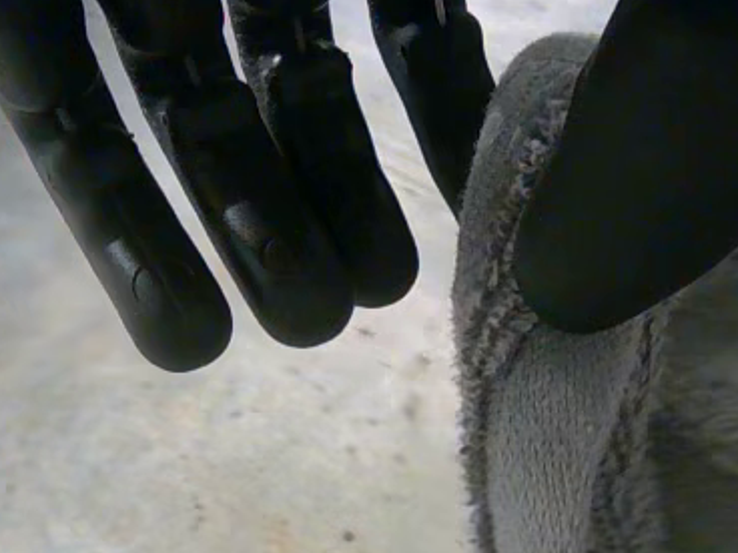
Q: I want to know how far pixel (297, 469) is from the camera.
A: 24 inches
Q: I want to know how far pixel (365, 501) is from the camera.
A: 22 inches
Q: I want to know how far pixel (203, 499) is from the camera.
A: 25 inches
